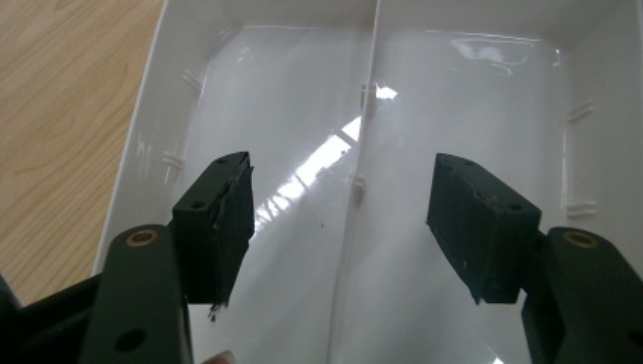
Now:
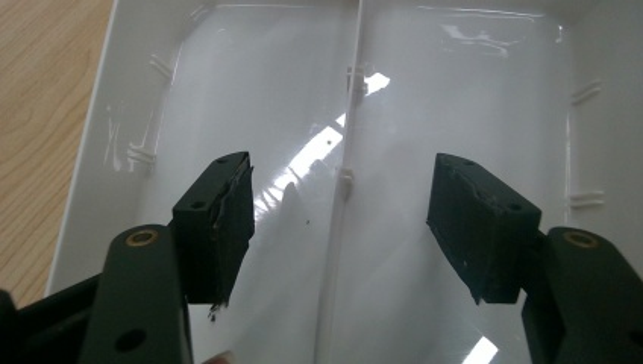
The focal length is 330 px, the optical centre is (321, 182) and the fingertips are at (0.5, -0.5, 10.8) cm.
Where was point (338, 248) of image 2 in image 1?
[349, 251]
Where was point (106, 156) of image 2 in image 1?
[142, 162]
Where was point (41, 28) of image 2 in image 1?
[84, 44]
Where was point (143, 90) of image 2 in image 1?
[176, 102]
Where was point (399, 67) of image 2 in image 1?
[409, 84]
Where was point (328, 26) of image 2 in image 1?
[344, 47]
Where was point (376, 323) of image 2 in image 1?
[382, 324]
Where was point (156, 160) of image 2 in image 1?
[185, 165]
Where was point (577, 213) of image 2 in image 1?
[572, 222]
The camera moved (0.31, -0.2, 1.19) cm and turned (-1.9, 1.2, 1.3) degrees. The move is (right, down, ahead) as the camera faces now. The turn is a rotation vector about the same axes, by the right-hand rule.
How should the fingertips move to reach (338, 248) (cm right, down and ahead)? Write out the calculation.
In image 1: (349, 251)
Lens distortion: small
With the camera's turn undone = (349, 251) rotated by (1.9, -1.2, -1.3) degrees = (343, 239)
Parallax in y = 239 − 248 = -9 px, too small to triangulate
Depth ≈ 12.8 cm
Right of the camera = (x − centre x) × depth / focal length = (338 − 321) × 12.8 / 330 = 0.7 cm
Down from the camera = (y − centre y) × depth / focal length = (248 − 182) × 12.8 / 330 = 2.6 cm
From the fingertips = (right, down, depth) − fingertips = (0.7, 2.6, 12.8) − (0.5, -0.5, 10.8) = (0.2, 3.1, 2.0) cm
Would the fingertips close on that exact spot? no
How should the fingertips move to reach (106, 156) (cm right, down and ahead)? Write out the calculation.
In image 1: (142, 162)
Lens distortion: small
With the camera's turn undone = (142, 162) rotated by (1.9, -1.2, -1.3) degrees = (132, 155)
Parallax in x = 132 − 106 = 26 px
Pixels from centre = 132 − 321 = -189 px
Depth = (focal length × move right − pixels from centre × move ahead) / parallax = (330 × 0.31 − (-189) × 1.19) / 26 = (102.3 − (-224.91)) / 26 = 327.21 / 26 = 12.6 cm
Right of the camera = (x − centre x) × depth / focal length = (106 − 321) × 12.6 / 330 = -8.2 cm
Down from the camera = (y − centre y) × depth / focal length = (156 − 182) × 12.6 / 330 = -1.0 cm
From the fingertips = (right, down, depth) − fingertips = (-8.2, -1.0, 12.6) − (0.5, -0.5, 10.8) = (-8.7, -0.5, 1.8) cm
Would the fingertips close on that exact spot? no
